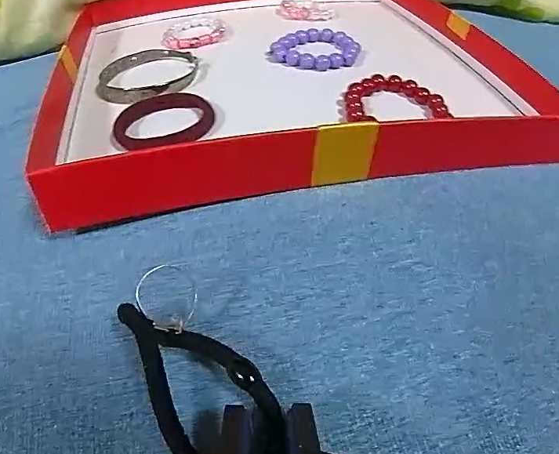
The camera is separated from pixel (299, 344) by 14.6 cm.
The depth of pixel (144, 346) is 14.2 cm.
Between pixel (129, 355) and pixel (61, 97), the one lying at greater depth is pixel (61, 97).
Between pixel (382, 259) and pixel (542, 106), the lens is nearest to pixel (382, 259).
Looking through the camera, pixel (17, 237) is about 18.6 cm away.
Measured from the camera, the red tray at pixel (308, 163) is 19.3 cm away.
